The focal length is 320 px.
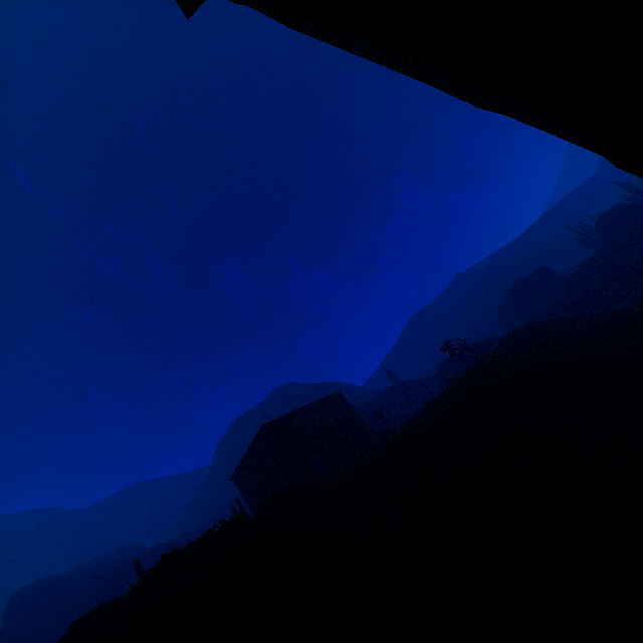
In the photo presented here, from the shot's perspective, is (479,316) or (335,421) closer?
(335,421)

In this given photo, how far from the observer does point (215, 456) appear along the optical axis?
2990 inches

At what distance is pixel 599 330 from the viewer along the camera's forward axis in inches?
820

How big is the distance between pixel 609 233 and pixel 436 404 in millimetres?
42076

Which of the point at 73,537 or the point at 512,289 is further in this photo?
the point at 73,537

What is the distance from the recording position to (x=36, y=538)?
256 feet

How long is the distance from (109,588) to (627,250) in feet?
233

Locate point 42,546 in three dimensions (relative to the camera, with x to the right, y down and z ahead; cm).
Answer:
(-6493, 5230, 7488)

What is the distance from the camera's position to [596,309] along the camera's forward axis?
109ft

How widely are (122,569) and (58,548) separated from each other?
52978 mm

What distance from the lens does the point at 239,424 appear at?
247 feet

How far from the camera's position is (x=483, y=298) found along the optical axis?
242ft

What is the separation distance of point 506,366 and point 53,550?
10363cm

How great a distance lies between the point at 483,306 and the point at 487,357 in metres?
53.2

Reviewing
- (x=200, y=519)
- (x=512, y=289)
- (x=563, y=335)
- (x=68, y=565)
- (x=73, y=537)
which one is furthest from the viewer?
(x=73, y=537)

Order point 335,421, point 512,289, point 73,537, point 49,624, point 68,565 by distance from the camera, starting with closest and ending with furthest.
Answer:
point 335,421 < point 49,624 < point 512,289 < point 68,565 < point 73,537

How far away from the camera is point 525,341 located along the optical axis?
2325cm

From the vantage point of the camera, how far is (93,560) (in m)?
51.6

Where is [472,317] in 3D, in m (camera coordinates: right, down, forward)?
(34.98, -0.81, 74.38)

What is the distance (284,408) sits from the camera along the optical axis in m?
68.1

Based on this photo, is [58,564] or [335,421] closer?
[335,421]

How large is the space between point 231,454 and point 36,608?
32459mm

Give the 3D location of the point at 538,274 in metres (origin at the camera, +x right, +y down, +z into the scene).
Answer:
(32.94, -7.11, 48.91)
